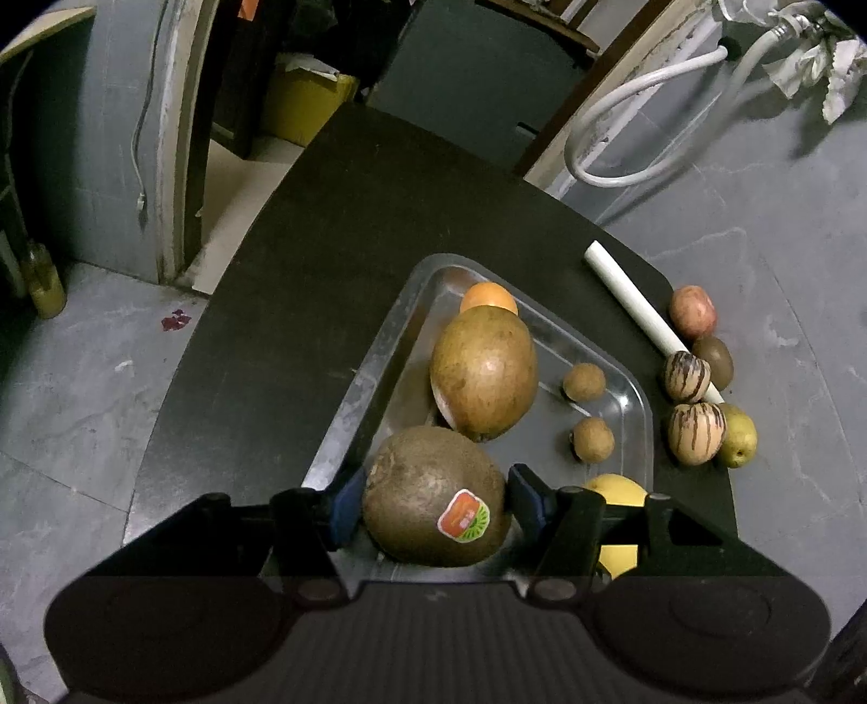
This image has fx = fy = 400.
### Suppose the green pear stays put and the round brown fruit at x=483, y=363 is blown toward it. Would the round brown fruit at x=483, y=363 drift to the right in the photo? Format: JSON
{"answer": "yes"}

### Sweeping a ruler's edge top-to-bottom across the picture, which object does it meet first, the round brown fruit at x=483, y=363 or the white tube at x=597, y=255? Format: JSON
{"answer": "the white tube"}

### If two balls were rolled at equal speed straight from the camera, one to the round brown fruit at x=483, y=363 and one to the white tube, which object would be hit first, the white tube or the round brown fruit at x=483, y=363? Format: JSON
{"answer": "the round brown fruit"}

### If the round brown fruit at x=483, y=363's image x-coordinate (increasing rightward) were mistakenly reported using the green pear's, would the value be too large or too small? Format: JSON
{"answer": "too large"}

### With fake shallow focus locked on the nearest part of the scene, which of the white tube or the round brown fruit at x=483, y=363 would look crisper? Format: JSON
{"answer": "the round brown fruit"}

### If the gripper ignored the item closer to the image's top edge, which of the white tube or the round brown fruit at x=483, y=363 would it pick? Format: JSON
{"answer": "the round brown fruit"}

